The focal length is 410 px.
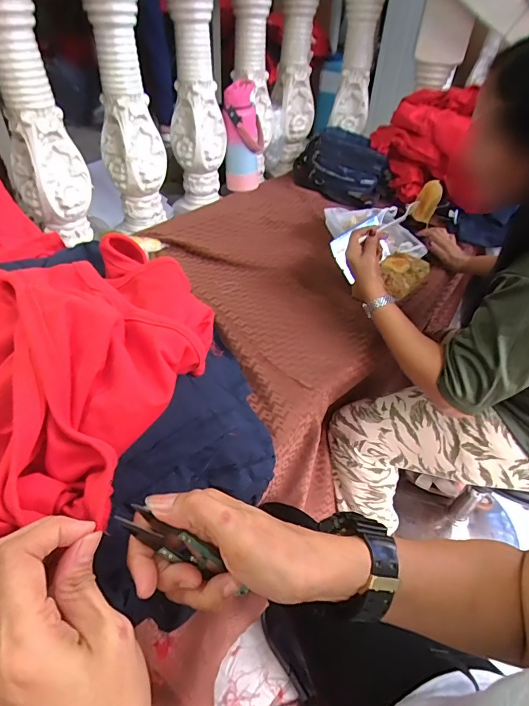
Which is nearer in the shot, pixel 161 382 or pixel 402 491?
pixel 161 382

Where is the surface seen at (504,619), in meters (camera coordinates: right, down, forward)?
(0.179, 0.199, 0.307)

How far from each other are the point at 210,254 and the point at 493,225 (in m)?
0.749

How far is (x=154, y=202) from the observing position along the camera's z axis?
3.234 ft

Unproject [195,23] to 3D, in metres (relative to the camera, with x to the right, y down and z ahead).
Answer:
(-0.156, -0.743, 0.926)

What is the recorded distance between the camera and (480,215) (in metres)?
1.086

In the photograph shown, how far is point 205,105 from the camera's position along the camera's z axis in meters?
1.013

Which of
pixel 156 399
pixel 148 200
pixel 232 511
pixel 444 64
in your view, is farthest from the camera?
pixel 444 64

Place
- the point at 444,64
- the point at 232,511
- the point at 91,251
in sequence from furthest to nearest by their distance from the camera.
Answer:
the point at 444,64 > the point at 91,251 > the point at 232,511

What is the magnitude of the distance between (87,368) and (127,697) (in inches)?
7.38

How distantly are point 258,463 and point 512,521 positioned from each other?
1.096 metres

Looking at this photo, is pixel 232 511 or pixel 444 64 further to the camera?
pixel 444 64

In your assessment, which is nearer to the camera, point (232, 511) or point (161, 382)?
point (232, 511)

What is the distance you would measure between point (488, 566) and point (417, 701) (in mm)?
211

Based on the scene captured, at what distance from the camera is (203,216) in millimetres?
1078

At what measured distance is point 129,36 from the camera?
31.77 inches

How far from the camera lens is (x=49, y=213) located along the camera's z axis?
821 millimetres

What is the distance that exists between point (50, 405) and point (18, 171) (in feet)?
2.486

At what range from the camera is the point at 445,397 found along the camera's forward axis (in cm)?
64.9

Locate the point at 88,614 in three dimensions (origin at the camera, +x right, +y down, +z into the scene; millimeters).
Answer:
(-92, 136, 215)

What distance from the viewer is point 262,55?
1.067 metres

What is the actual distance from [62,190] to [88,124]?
1796 mm

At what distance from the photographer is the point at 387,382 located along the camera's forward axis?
1.004 m
